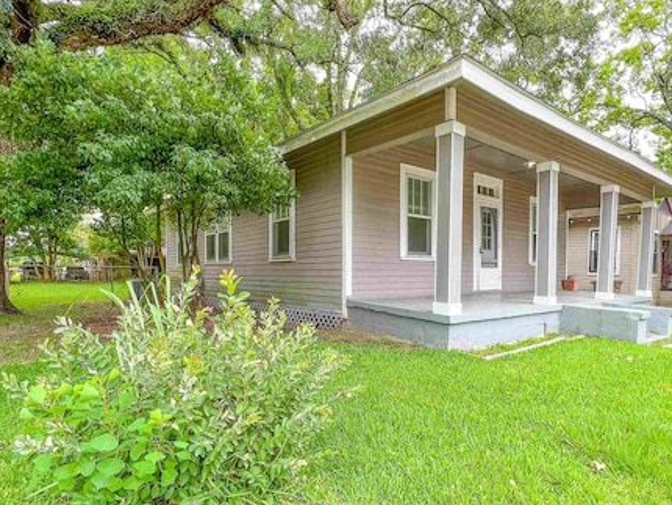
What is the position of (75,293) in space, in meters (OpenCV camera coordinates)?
(-8.71, 1.46, 13.78)

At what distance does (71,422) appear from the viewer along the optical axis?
1.42 meters

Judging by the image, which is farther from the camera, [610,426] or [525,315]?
[525,315]

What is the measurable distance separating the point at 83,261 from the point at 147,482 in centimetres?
2698

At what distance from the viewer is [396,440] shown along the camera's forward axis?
2.41 metres

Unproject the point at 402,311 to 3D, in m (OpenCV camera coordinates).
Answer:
(0.92, 0.84, 5.38)

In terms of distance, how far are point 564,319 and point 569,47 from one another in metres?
6.76

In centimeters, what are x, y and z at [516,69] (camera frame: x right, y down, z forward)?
(426, -421, 972)

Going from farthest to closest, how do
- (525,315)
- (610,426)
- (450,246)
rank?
(525,315) > (450,246) > (610,426)

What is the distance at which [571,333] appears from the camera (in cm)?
632

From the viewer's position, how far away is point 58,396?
1404 mm

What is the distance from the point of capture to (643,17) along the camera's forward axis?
31.7 ft

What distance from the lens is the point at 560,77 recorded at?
10.2 metres

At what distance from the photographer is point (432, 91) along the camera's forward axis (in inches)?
187

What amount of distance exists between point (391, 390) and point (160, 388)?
220 centimetres

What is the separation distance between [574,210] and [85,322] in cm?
1136

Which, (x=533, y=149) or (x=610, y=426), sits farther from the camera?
(x=533, y=149)

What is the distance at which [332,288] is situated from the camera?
6508 mm

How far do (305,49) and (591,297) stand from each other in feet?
27.6

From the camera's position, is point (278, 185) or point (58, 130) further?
point (278, 185)

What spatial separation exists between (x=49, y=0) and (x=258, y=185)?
6.00m

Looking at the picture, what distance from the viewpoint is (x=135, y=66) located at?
543cm

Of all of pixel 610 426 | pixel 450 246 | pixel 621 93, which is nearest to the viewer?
pixel 610 426
